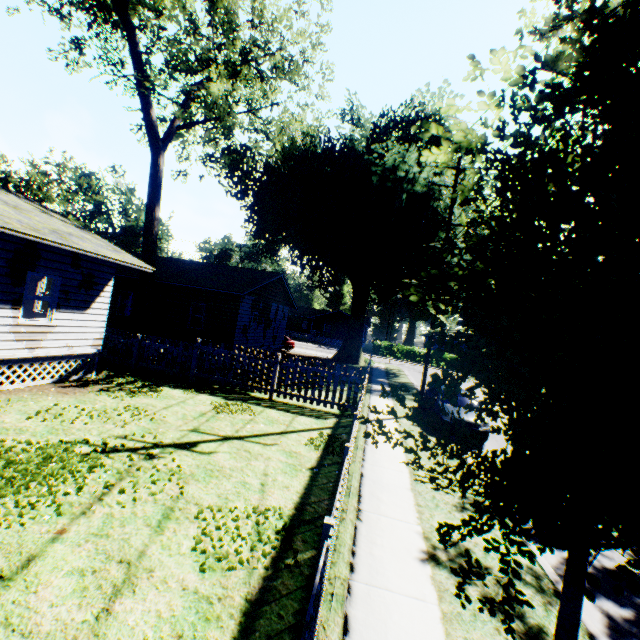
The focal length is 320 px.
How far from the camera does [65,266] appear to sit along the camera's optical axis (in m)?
10.6

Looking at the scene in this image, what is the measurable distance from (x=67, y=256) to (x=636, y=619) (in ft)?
51.3

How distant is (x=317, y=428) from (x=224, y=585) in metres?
6.78

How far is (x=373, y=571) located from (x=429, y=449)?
299 centimetres

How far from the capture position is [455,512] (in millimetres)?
6586

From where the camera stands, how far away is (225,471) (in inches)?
272

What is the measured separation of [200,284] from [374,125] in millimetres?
22041

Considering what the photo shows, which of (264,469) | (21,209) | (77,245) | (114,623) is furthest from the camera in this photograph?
(21,209)

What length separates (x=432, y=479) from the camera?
293 centimetres

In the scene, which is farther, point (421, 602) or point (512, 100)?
point (421, 602)

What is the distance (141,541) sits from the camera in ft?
15.0

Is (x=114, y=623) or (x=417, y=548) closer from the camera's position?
(x=114, y=623)

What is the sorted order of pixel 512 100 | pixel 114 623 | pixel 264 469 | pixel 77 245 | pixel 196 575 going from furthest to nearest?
pixel 77 245 → pixel 264 469 → pixel 196 575 → pixel 114 623 → pixel 512 100

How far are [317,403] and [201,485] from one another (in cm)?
742

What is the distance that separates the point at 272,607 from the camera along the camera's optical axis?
152 inches

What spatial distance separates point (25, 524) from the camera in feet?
14.8

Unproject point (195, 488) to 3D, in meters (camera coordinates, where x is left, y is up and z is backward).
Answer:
(2.37, -3.21, -6.09)

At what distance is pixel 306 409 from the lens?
12852 millimetres

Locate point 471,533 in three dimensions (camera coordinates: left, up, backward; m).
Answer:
(-1.34, -1.88, -2.82)

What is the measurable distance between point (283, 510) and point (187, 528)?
1.67m

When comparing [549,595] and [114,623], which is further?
[549,595]

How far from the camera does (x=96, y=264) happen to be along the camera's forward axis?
11680 mm

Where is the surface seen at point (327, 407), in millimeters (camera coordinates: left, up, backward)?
(-321, -3749, -13711)
